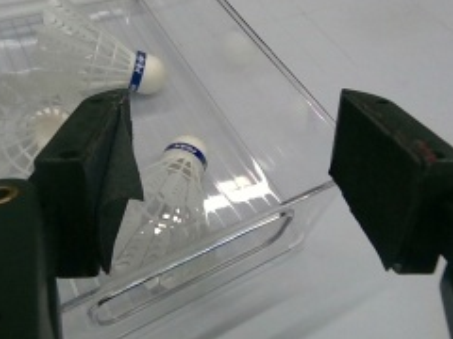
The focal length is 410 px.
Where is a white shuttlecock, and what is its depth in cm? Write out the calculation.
Location: (82, 49)
Edges: (44, 27), (147, 93)
Size in pixels = sqrt((147 - 44)^2 + (93 - 27)^2) = 122 px
Actual size: about 7.3 cm
Depth = focal length * actual size / size in pixels = 410 * 7.3 / 122 = 24.5 cm
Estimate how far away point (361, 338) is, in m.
0.201
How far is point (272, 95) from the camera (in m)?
0.211
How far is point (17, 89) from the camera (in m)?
0.183
